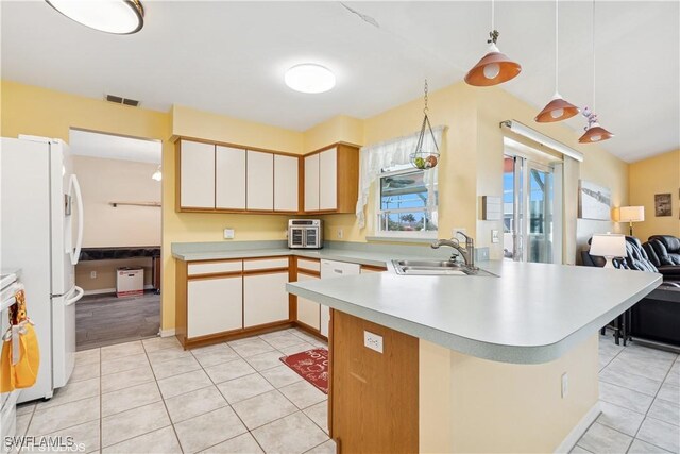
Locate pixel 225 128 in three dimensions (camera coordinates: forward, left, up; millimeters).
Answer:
(3676, 1307, 1130)

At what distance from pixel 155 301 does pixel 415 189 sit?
446cm

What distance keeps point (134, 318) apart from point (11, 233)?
2.53 meters

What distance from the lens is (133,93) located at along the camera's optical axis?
9.99 feet

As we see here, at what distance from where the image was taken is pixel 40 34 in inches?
85.5

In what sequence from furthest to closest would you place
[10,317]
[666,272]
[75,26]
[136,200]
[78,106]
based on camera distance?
[136,200] → [666,272] → [78,106] → [75,26] → [10,317]

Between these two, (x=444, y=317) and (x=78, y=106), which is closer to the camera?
(x=444, y=317)

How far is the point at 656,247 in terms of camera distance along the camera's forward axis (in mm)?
5348

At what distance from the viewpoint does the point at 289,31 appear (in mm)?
2160

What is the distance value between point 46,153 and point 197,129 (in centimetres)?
148

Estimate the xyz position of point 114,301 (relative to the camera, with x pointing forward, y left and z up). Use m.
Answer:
(5.12, 3.60, -1.19)

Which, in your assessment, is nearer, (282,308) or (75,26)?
(75,26)

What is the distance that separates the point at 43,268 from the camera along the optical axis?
2.17 m

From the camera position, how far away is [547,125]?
3.73m

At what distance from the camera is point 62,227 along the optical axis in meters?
2.24

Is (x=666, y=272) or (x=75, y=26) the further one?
(x=666, y=272)

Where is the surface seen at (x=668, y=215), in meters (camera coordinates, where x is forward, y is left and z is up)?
(6.59, -6.74, 0.24)

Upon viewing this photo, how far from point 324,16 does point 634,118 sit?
4753 millimetres

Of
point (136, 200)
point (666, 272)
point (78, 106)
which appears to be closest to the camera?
point (78, 106)

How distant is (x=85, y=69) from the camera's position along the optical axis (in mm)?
2619

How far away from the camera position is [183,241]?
3.63 m

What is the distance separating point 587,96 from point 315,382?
3.95 m

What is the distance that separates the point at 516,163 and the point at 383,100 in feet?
6.09
